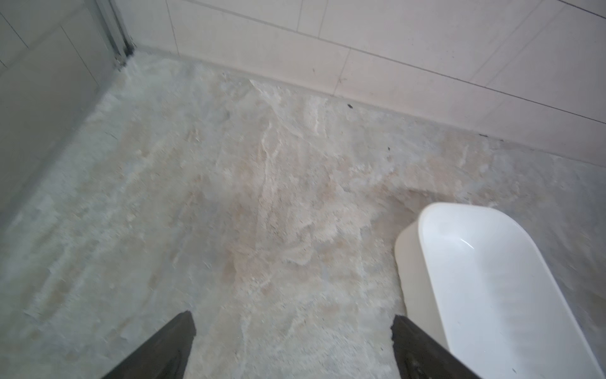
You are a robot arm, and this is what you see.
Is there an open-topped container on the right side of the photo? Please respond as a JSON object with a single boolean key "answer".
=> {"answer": true}
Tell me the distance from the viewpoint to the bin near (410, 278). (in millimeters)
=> 251
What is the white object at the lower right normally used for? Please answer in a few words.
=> Holding or storing items.
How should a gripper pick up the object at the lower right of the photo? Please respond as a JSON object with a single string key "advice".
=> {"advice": "Grasp one of its upright side walls at the rim, with one finger inside and one outside, and lift it slowly while keeping it level."}
